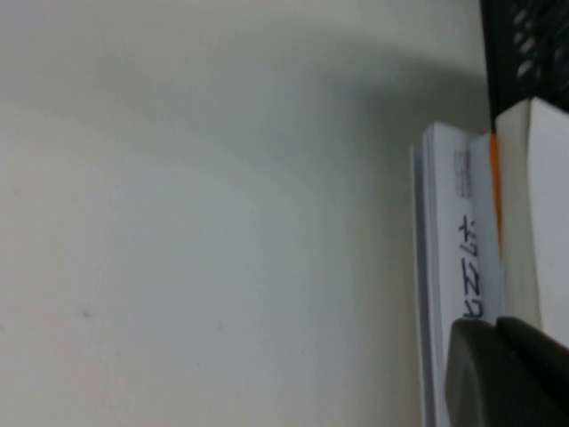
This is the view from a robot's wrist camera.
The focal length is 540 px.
Checking: how far is the spot at pixel <70, 35> from my camera right now in millimetres?

Maybe 276mm.

Camera distance of the spot at pixel <390, 178> in millimetres?

About 328mm.

Is the spot at pixel <178, 130> less than 600mm away from where the picture was taken? Write 1 for yes and 0 for no.

1

